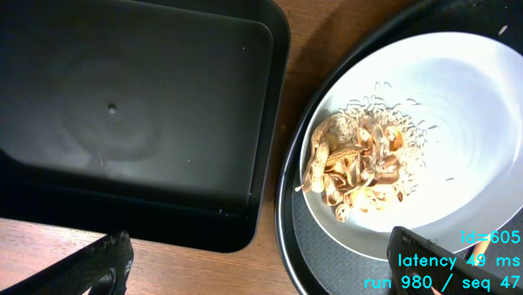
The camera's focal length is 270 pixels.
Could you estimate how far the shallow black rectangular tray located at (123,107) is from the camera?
22 cm
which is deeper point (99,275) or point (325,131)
point (325,131)
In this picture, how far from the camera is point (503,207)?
22 cm
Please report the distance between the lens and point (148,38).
20 cm
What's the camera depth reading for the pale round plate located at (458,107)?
21 cm
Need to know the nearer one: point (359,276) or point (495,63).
point (495,63)
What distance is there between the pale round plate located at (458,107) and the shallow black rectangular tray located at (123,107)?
27 cm
